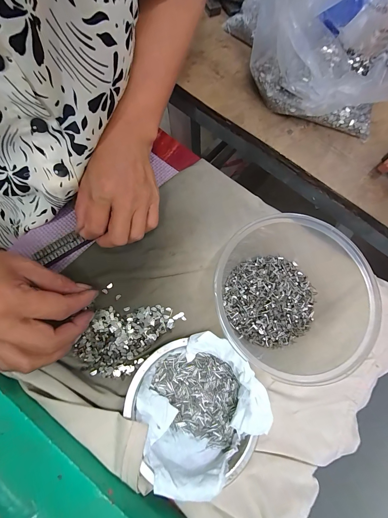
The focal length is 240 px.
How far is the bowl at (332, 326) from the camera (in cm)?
22.6
